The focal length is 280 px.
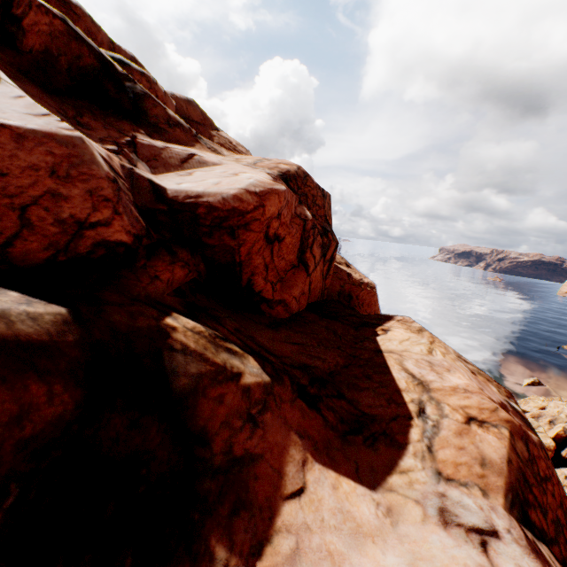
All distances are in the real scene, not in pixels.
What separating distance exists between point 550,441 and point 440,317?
49704 millimetres

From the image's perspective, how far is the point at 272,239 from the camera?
11.8 m

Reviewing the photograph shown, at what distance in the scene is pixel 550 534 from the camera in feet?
23.0

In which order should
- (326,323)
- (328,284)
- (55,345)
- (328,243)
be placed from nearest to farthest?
(55,345) < (326,323) < (328,243) < (328,284)

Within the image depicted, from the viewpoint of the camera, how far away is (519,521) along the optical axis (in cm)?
675

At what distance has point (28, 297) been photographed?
521 cm

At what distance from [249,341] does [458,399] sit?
6926mm

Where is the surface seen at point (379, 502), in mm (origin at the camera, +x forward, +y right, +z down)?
(6434, 2181, 4976)

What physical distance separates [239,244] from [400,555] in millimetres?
9157

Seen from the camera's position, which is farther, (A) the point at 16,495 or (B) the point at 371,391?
(B) the point at 371,391

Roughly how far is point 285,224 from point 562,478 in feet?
103

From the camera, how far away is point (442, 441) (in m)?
7.88

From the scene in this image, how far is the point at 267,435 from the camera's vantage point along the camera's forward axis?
22.5 feet

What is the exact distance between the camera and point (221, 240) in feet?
33.1

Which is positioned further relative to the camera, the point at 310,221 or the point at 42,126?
the point at 310,221

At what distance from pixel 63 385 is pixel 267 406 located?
438cm

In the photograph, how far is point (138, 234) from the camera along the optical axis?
8.36 metres

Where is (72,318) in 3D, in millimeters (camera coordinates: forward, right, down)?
(5367, -4000, 663)

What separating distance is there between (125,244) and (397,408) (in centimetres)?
929

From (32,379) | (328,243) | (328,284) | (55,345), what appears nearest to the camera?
(32,379)

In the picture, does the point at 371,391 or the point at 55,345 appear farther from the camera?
the point at 371,391

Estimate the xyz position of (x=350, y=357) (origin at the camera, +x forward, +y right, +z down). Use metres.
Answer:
(10.76, 2.54, 2.81)

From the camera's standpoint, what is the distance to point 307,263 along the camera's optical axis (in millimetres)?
14453
